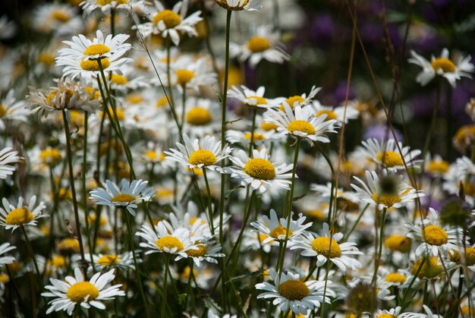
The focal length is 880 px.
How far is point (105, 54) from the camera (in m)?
0.563
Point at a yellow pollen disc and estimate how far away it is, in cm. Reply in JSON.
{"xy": [294, 290], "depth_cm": 53.9}
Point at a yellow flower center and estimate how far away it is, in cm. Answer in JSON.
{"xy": [260, 169], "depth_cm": 57.0}
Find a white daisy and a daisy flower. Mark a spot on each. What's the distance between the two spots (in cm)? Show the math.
White daisy: pixel (328, 249), depth ≈ 55.6 cm
Daisy flower: pixel (92, 55), depth ≈ 56.8 cm
Difference across the image ≈ 19.4 cm
Depth difference = 56.8 - 55.6 = 1.2 cm
Distance = √(difference across the image² + depth difference²) = √(19.4² + 1.2²) = 19.4 cm
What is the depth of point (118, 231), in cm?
69.2
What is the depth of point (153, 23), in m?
0.690
